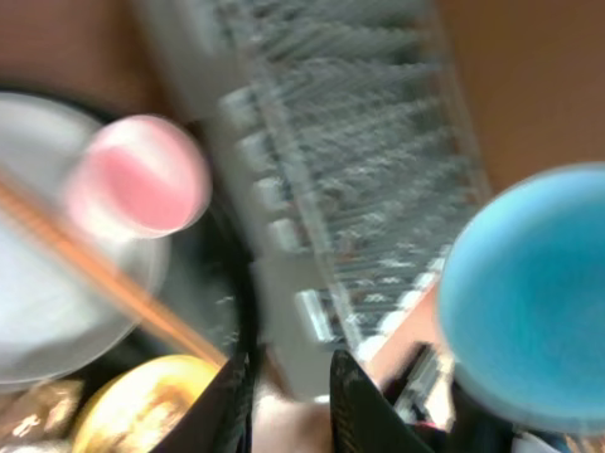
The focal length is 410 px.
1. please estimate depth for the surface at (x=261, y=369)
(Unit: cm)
39.1 centimeters
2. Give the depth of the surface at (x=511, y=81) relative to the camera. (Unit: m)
0.657 meters
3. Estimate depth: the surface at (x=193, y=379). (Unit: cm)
31.8 centimeters
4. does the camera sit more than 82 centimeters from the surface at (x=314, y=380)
No
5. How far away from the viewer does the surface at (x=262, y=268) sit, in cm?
40.4 centimeters
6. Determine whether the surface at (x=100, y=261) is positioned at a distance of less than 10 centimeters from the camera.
No
